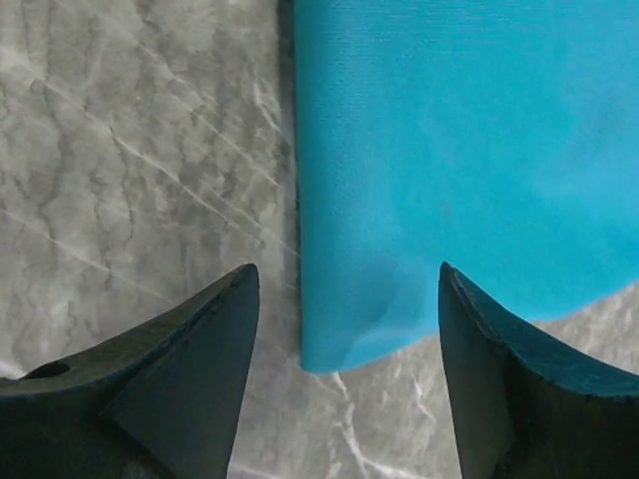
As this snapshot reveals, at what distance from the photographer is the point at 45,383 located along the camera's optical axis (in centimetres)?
7.1

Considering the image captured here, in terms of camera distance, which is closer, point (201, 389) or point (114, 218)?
point (201, 389)

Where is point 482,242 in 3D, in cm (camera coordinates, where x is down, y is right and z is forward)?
(0.1, 6.3, 19.6)

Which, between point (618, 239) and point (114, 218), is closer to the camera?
point (114, 218)

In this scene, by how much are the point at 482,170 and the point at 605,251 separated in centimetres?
8.0

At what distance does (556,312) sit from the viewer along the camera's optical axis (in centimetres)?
22.4

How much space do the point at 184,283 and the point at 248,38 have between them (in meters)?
0.079

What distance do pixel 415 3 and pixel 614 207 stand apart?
125 mm

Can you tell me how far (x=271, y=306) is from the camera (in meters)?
0.188

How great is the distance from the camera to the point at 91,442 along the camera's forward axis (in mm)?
65

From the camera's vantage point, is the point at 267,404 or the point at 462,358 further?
the point at 267,404

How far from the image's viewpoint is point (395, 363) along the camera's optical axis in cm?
21.9

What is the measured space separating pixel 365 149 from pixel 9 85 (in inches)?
3.86

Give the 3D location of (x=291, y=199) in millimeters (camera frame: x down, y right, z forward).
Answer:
(-13, -9, 175)

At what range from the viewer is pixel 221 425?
11.7 centimetres

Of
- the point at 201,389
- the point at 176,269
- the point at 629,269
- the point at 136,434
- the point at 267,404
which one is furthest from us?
the point at 629,269

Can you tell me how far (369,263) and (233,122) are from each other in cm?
6.6

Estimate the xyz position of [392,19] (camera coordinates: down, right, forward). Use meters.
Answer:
(-0.066, 0.022, 0.151)

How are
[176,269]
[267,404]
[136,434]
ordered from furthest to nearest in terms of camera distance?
[267,404] > [176,269] > [136,434]

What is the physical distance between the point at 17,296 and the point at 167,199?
49 millimetres

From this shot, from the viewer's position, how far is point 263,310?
187 mm

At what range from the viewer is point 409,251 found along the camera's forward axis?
0.186 metres

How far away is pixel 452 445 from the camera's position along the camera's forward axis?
253mm
